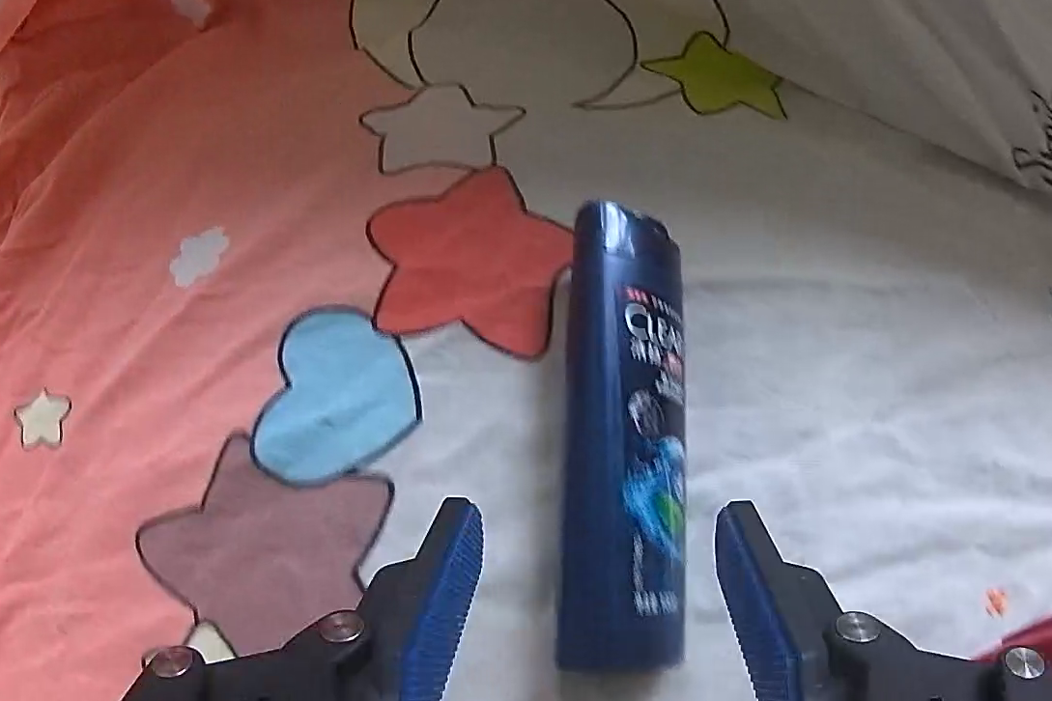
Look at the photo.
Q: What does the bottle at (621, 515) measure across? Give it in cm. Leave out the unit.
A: 3.2
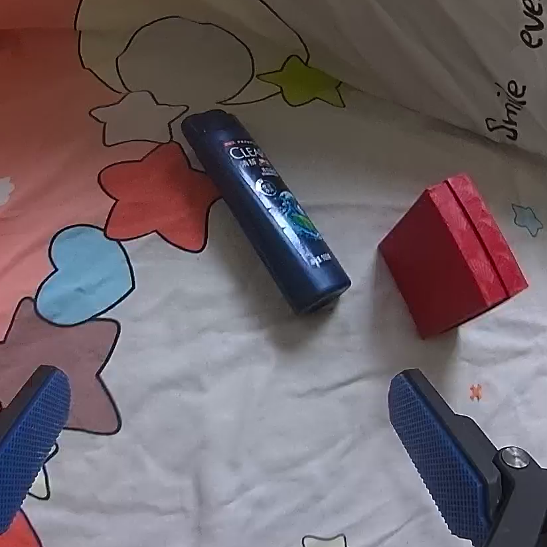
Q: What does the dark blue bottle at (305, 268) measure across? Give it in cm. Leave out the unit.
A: 3.4
